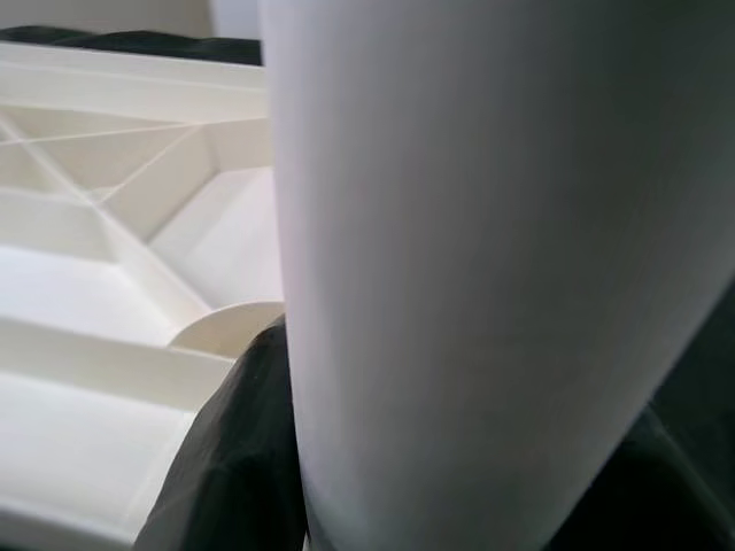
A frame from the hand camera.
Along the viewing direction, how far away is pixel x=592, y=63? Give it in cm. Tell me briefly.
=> By my estimate, pixel x=592, y=63 is 3.9 cm from the camera.
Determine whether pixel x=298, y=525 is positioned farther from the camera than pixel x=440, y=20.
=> yes
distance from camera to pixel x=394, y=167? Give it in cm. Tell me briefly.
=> In camera coordinates, pixel x=394, y=167 has a depth of 4.5 cm.
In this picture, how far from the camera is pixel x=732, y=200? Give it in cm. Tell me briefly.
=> Pixel x=732, y=200 has a depth from the camera of 4.7 cm.
